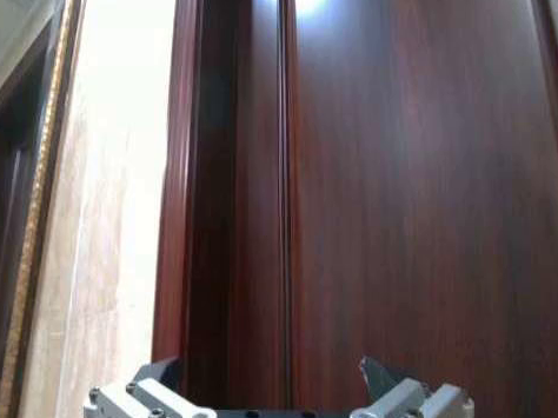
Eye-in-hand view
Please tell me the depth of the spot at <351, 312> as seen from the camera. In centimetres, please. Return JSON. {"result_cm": 48.0}
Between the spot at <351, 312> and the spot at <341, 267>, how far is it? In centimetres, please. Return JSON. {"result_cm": 4.6}
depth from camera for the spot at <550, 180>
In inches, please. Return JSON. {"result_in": 15.3}
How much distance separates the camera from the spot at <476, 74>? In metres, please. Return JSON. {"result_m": 0.459}
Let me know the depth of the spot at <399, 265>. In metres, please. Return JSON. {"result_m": 0.459}
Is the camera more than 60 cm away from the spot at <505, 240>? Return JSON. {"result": false}
